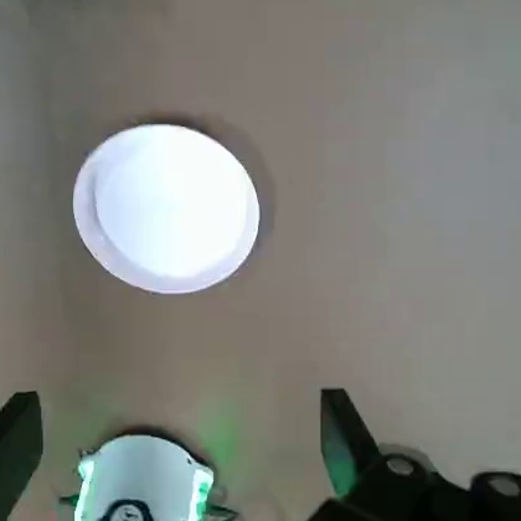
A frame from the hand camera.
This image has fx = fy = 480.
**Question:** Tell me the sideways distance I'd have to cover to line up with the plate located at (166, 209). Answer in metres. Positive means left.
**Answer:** 0.038

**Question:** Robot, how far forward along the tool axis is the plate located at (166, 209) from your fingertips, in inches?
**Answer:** 13.3

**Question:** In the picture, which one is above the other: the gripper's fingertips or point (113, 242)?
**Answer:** point (113, 242)

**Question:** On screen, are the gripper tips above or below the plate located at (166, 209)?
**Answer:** below

